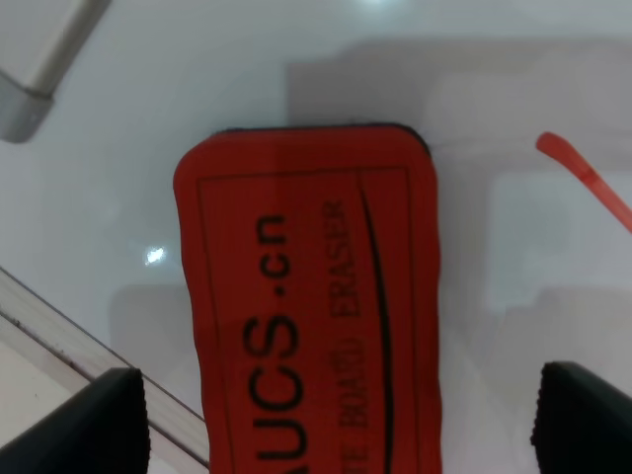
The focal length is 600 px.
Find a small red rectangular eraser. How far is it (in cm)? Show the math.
Position in the image: (307, 286)
Edge pixels: (192, 306), (438, 298)
Size in the image = √((438 - 192)² + (306 - 298)²) = 246 px
True size ≈ 5.5 cm
Distance = focal length × true size / size in the image = 600 × 5.5 / 246 = 13.4 cm
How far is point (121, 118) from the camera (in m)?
0.148
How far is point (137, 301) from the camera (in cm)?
16.2
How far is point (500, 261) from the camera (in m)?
0.150
